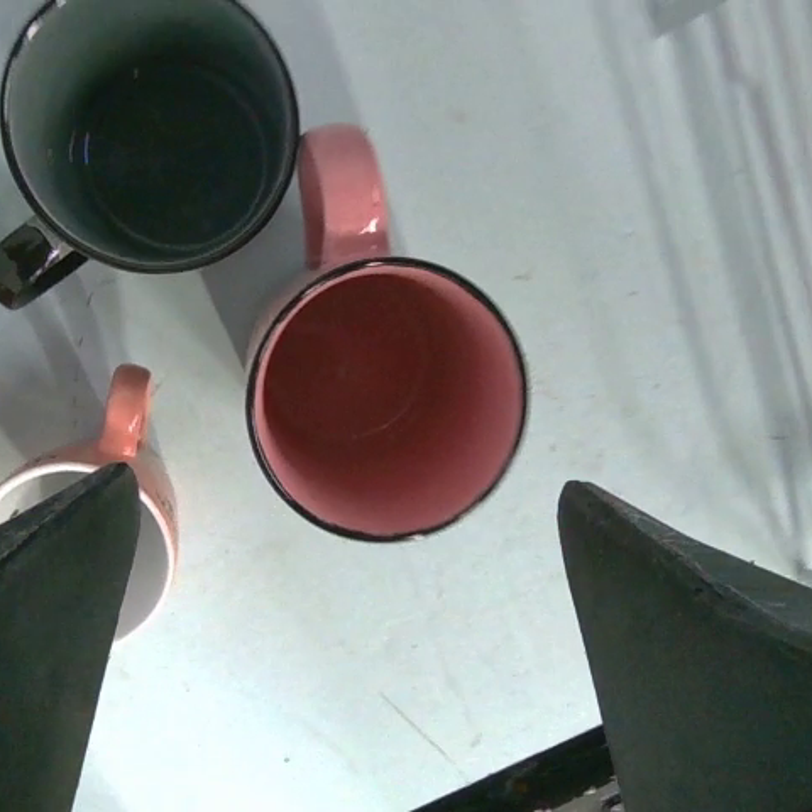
### Seen from the camera, which direction should I sweep my arm to get from the dark teal mug located at column 148, row 92 over to the pink cup located at column 388, row 396: left or right?
Right.

### Which direction, left or right, would the dark teal mug located at column 148, row 92 travel in this view if relocated farther from the gripper on the same side?
Left.

